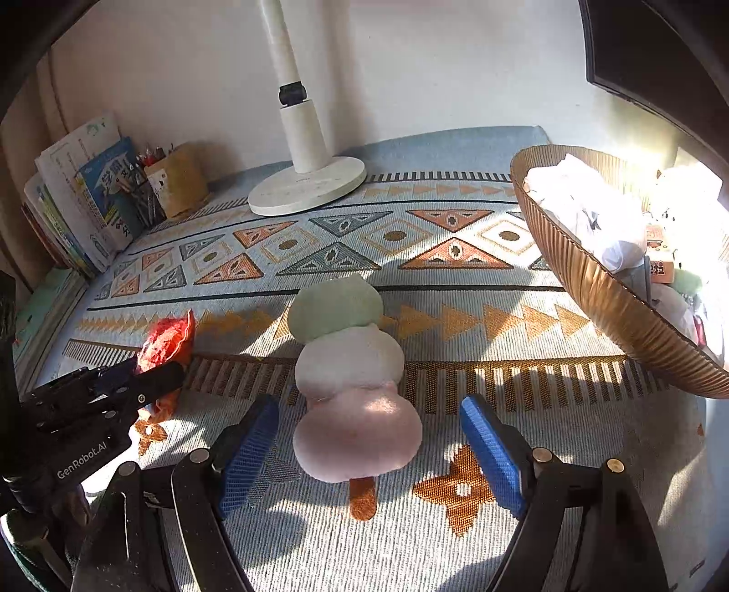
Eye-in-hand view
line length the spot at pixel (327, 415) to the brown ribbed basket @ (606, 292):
12.5 centimetres.
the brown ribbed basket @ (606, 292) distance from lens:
8.3 centimetres.
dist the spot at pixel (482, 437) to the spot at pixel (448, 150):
37.0 centimetres.
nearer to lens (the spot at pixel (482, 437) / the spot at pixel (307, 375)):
The spot at pixel (482, 437).
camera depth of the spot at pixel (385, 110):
31.4 centimetres.
